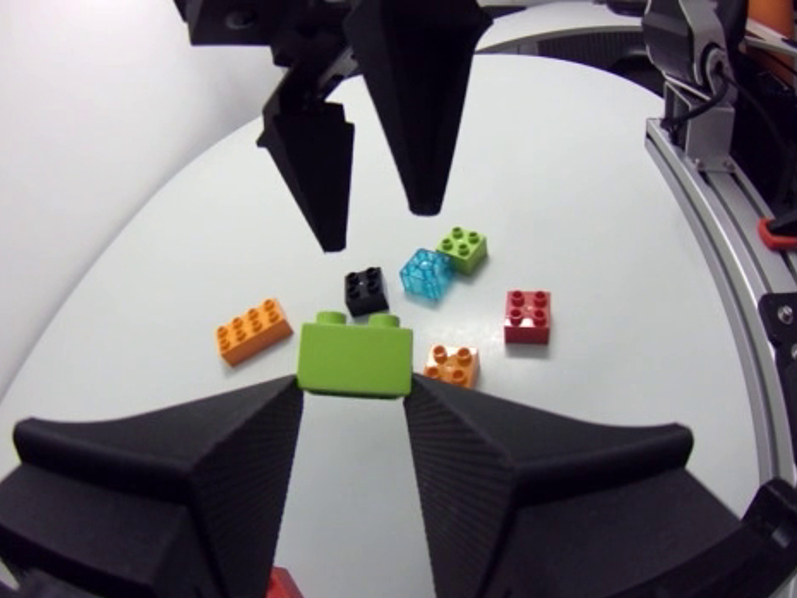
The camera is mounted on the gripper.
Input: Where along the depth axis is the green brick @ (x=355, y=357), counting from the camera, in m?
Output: ~0.107 meters
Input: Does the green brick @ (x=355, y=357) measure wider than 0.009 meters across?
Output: yes
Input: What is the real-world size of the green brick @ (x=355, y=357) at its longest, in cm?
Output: ~3.2 centimeters
